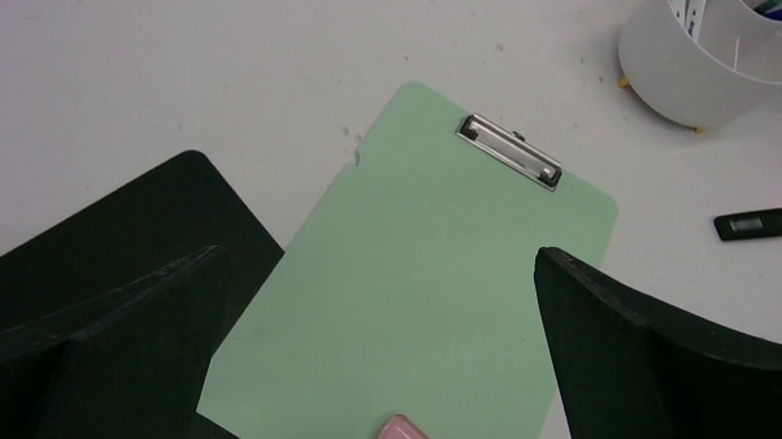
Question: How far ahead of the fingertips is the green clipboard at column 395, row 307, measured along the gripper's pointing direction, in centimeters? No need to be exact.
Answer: 9

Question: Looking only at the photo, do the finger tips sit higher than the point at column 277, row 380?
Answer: yes

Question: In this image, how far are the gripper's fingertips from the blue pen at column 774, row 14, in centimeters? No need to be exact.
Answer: 45

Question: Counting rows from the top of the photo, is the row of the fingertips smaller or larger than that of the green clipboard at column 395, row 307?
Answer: smaller

